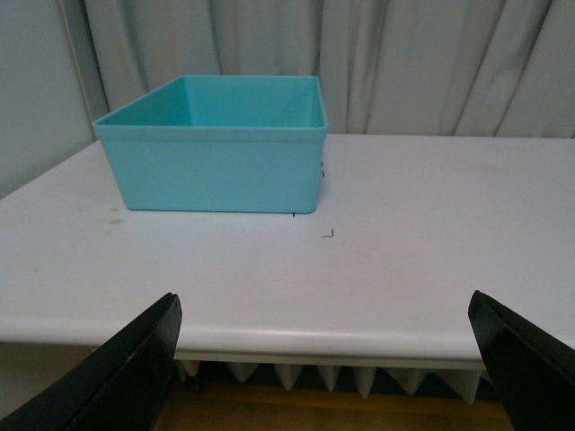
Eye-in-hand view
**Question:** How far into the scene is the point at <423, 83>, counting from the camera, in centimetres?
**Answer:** 61.3 centimetres

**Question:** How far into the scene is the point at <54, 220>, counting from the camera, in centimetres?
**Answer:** 43.8 centimetres

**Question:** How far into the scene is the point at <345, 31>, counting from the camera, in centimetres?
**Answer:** 58.1 centimetres

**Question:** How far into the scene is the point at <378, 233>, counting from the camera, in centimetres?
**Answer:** 41.7 centimetres

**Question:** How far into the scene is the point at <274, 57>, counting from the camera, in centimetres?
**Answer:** 61.0 centimetres

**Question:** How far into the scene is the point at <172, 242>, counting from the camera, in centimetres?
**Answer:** 39.8 centimetres

